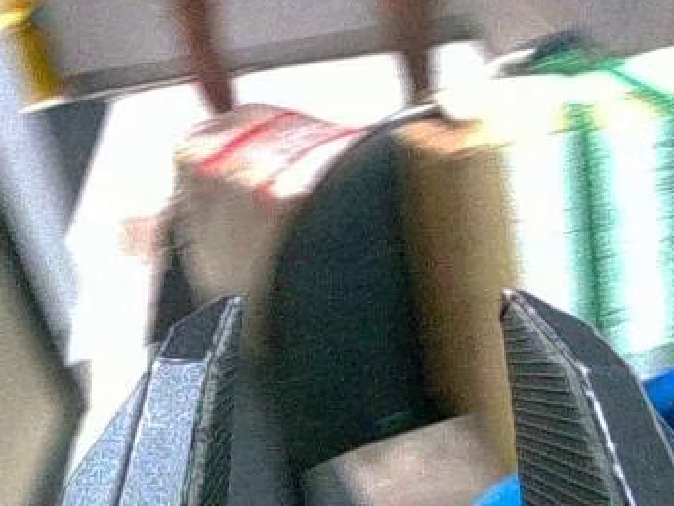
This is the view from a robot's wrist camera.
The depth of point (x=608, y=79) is 34.4 centimeters.
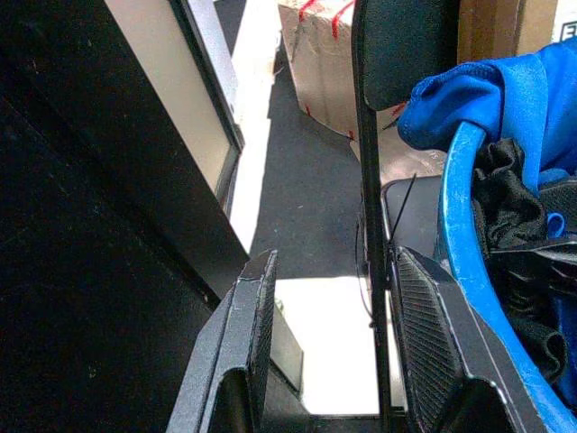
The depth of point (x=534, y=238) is 16.7 centimeters.
